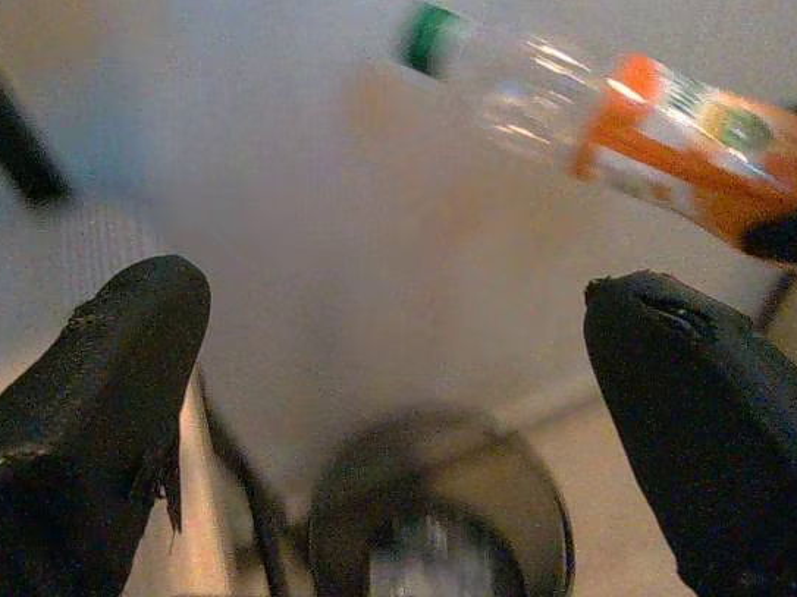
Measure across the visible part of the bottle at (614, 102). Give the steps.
True size ≈ 5.3 cm
Endpoints: (584, 179), (633, 54)
Apparent size = √((633 - 584)² + (179 - 54)²) = 134 px
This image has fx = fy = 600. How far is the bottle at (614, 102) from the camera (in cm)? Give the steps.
Distance = focal length × true size / apparent size = 600 × 5.3 / 134 = 23.7 cm
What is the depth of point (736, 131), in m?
0.22
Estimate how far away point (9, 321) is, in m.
0.26
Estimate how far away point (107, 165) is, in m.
0.34
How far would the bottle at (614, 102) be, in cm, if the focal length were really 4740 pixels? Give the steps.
Distance = focal length × true size / apparent size = 4740 × 5.3 / 134 = 187.5 cm
